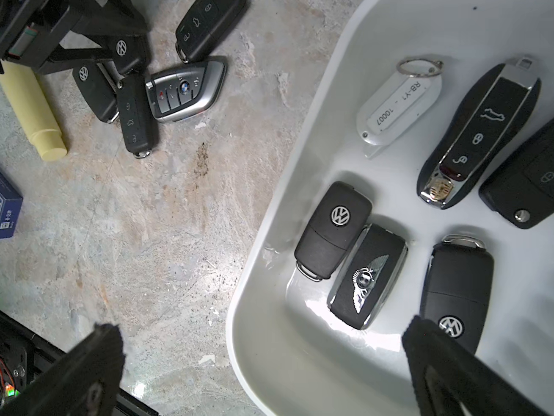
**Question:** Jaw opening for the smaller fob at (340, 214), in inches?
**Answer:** roughly 1.3in

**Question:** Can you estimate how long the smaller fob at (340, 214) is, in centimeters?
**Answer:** Around 6.8cm long.

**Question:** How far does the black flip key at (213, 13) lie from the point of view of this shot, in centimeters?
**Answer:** The depth is 22.6cm.

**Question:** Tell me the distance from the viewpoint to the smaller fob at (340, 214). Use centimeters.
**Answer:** Depth: 19.9cm.

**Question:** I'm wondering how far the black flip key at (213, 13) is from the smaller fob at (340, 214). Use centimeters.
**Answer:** It comes to 17.7cm.

